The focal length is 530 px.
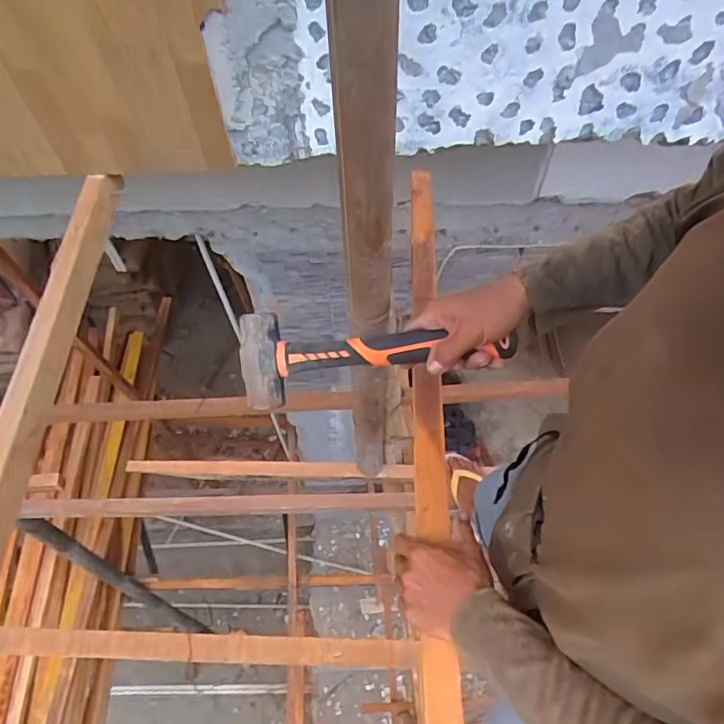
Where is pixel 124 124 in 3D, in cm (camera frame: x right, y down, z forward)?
(-43.1, -43.2, 94.8)

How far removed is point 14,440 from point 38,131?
23.42 inches

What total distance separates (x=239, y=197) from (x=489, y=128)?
86.7 cm

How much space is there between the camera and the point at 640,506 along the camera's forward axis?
0.908ft

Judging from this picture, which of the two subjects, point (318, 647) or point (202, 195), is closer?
point (318, 647)

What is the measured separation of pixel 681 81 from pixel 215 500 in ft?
4.765

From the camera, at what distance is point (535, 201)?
5.114 ft

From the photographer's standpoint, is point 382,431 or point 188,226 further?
point 188,226

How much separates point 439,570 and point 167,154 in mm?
895

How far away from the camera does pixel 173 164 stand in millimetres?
1035

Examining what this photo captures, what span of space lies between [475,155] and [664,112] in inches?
21.70

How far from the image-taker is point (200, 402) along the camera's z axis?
69.18 inches

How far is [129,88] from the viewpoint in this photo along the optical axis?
2.888 feet

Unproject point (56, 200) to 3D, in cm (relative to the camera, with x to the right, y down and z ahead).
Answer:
(-92.3, -48.8, 158.1)

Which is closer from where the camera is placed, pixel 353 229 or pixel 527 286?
pixel 527 286

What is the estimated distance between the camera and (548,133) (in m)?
0.924

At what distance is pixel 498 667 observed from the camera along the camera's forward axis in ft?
1.505

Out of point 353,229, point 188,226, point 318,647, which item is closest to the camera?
point 353,229

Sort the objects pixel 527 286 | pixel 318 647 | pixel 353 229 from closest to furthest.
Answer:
pixel 527 286 < pixel 353 229 < pixel 318 647

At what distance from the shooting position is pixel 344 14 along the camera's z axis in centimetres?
48.0

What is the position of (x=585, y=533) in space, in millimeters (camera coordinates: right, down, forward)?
(143, 110, 340)

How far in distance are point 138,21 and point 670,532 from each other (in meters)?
0.924

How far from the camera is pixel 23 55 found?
32.28 inches
